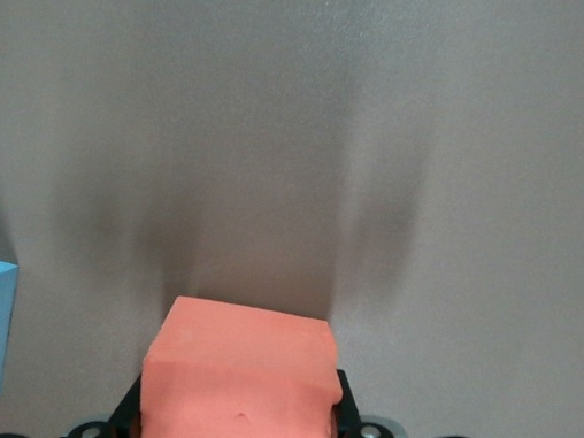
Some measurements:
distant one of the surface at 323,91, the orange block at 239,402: The surface at 323,91.
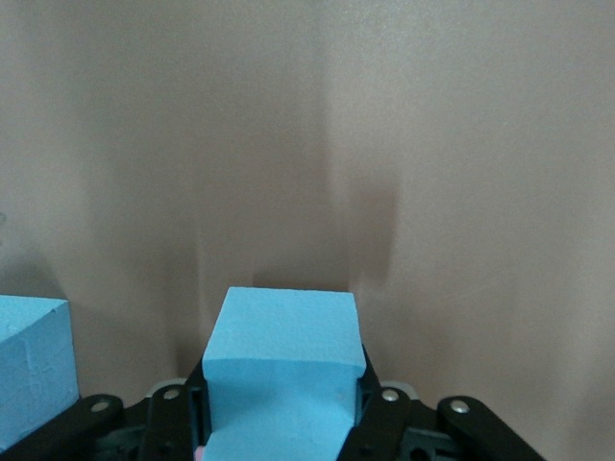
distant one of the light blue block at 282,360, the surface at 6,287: The surface at 6,287.
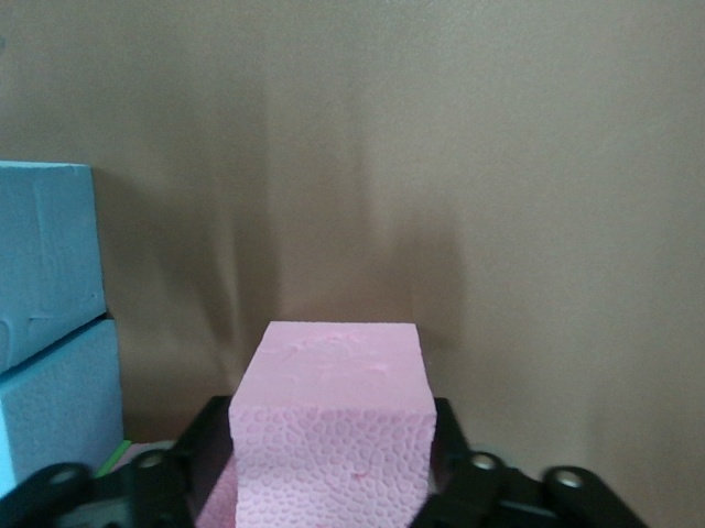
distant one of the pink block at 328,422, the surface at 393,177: The surface at 393,177.
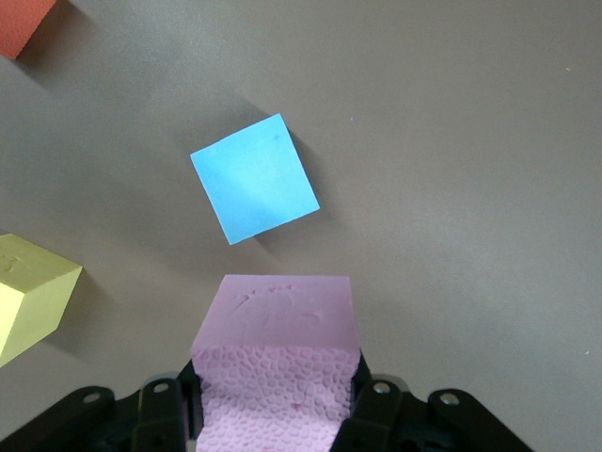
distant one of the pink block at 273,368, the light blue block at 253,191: The light blue block.
